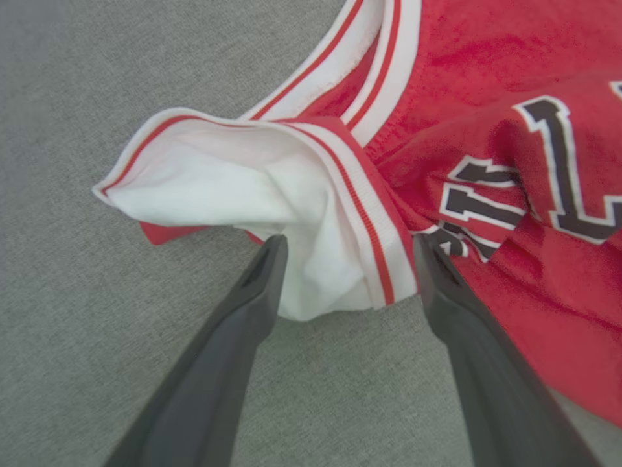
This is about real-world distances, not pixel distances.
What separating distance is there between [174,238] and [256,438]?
0.339ft

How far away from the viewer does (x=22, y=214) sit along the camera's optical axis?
0.165m

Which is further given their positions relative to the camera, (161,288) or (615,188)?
(161,288)

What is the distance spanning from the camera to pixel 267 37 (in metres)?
0.167

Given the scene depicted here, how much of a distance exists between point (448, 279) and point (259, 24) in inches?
6.46

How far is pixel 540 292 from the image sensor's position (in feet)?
0.459

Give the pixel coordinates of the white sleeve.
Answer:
(313, 215)

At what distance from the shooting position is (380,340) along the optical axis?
15.4 cm

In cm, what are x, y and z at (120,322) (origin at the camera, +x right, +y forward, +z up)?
(-9.1, 15.9, -4.3)

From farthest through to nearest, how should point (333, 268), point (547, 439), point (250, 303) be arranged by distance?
point (333, 268), point (250, 303), point (547, 439)

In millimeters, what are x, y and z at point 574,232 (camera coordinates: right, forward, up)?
(98, 108, 0)

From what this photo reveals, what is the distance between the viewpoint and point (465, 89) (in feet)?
0.468

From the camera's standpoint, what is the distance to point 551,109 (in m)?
0.090

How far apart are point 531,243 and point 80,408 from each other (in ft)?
0.737

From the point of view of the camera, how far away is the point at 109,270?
161 mm

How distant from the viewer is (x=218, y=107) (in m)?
0.165

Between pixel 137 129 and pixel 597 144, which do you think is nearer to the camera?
pixel 597 144

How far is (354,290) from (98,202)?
5.27 inches
